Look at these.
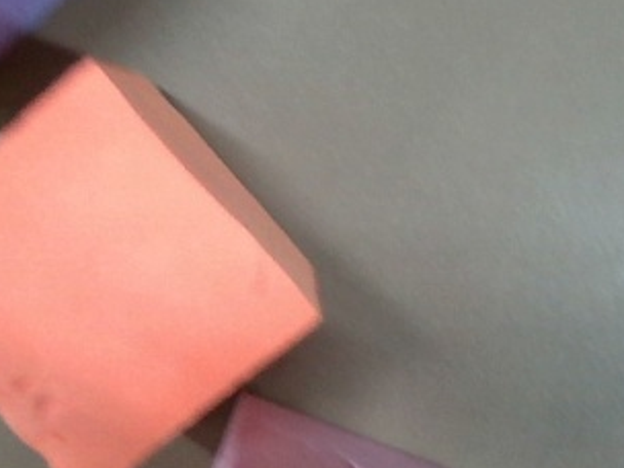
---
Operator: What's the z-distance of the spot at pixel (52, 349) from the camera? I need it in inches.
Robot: 5.8 in.
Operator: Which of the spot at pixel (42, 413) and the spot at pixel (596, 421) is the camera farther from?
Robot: The spot at pixel (596, 421).
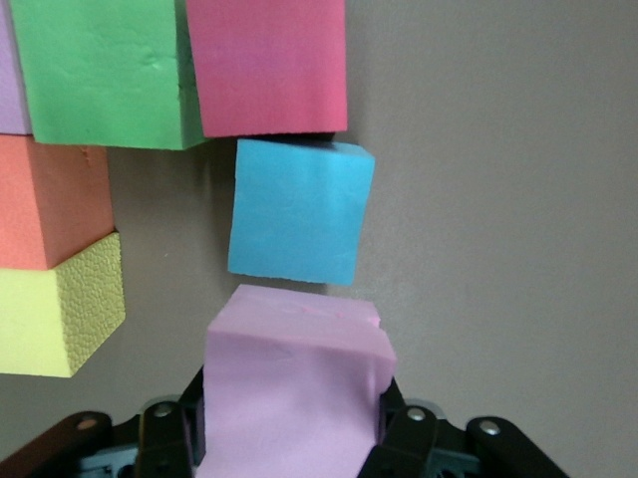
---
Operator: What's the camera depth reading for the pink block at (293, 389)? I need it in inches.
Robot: 4.9 in.
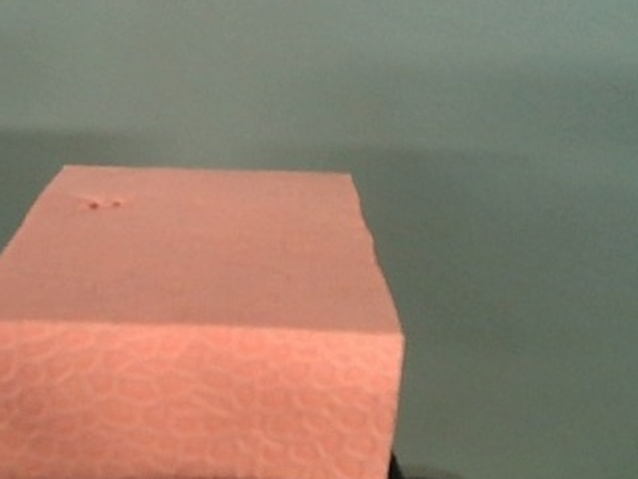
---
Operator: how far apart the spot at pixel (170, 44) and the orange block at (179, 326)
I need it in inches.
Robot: 7.1 in.
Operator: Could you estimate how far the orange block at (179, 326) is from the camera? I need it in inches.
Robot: 4.1 in.
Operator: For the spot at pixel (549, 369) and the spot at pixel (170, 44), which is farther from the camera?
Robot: The spot at pixel (549, 369).
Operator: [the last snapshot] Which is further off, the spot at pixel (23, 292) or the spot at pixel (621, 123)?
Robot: The spot at pixel (621, 123).
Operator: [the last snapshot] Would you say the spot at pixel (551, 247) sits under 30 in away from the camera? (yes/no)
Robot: Yes.
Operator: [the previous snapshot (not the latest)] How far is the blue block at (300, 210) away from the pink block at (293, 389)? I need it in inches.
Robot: 3.0 in.
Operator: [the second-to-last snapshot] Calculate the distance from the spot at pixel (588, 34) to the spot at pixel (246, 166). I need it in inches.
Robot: 7.7 in.
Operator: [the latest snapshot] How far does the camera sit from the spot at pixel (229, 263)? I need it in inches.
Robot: 4.9 in.
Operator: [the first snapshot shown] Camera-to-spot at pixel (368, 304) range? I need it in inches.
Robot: 8.2 in.
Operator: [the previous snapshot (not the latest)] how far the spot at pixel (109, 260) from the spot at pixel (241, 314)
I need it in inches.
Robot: 5.2 in.
